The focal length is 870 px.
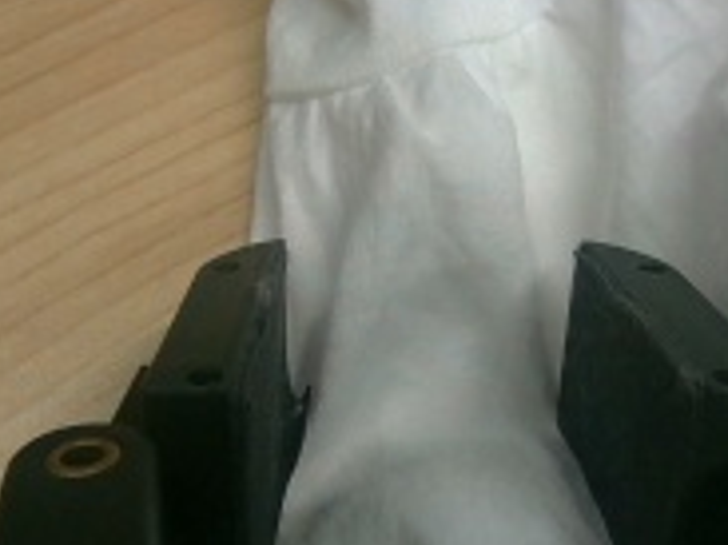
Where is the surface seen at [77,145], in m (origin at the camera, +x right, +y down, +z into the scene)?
(-0.044, -0.019, 0.131)

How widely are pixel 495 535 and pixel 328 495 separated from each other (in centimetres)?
1.7

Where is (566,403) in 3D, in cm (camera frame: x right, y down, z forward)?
(2.3, 1.5, 9.6)

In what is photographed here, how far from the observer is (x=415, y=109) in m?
0.12

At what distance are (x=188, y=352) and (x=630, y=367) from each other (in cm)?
4.1

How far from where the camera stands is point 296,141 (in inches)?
4.77

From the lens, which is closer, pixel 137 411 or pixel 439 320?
pixel 137 411

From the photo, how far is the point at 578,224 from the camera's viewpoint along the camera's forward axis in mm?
116

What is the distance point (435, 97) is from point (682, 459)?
6.5 cm

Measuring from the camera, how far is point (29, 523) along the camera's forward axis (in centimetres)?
6.1

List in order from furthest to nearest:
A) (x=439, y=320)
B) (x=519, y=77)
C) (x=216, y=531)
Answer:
(x=519, y=77) > (x=439, y=320) > (x=216, y=531)

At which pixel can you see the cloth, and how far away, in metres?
[423,471], 0.088 metres

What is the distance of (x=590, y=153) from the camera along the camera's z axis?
124 mm

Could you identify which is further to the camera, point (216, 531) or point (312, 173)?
point (312, 173)

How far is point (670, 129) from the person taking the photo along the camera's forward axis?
12.5 cm

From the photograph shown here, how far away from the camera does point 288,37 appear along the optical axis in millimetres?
136

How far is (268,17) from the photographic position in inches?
5.61

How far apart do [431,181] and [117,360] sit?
0.05 meters
